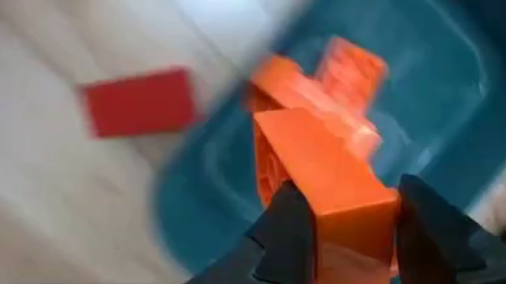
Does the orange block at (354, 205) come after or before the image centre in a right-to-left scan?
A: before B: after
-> A
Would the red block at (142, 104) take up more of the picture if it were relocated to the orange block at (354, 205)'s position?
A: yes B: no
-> A
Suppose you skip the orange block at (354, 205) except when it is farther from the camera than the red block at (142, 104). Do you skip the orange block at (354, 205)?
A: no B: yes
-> B
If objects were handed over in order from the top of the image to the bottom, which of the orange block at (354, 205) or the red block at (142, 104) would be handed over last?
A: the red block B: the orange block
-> B
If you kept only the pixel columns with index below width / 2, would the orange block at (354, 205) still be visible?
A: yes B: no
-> B
